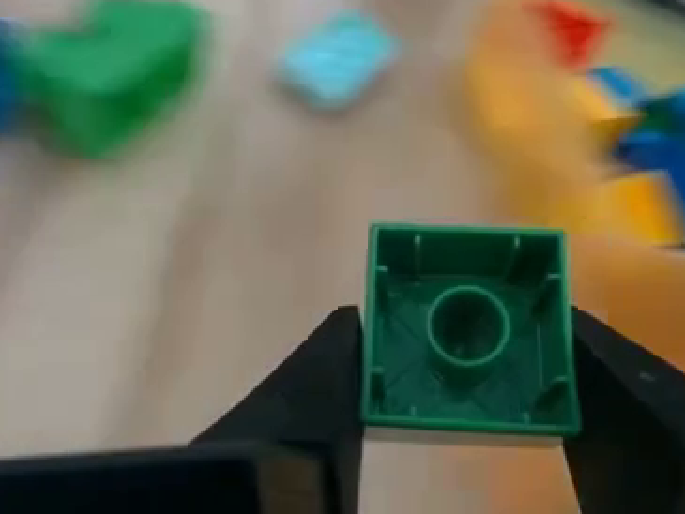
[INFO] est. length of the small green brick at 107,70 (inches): 2.6
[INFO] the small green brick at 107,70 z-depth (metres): 0.189
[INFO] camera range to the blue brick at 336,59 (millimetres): 275
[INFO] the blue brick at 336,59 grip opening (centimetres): 3.6
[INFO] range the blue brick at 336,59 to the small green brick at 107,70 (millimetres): 110
